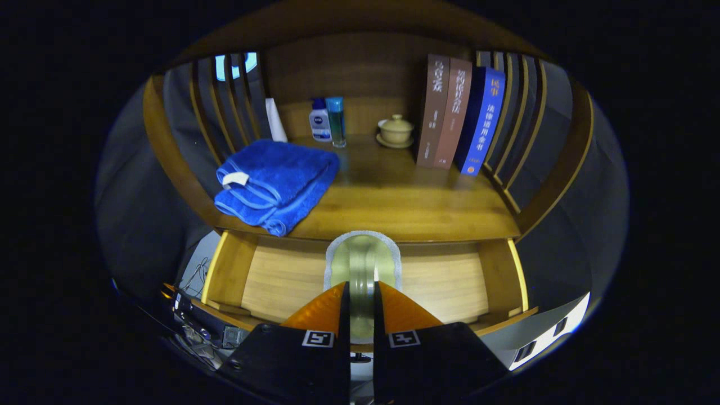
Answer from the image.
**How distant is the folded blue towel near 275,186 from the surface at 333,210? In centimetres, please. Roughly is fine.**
9 cm.

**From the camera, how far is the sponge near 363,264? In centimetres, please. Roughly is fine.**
14 cm.

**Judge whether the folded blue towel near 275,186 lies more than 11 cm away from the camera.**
Yep.

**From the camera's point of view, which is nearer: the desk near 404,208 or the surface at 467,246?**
The desk near 404,208.

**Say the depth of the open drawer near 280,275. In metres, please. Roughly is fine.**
0.31 m.

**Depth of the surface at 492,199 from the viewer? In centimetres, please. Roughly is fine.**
28 cm.

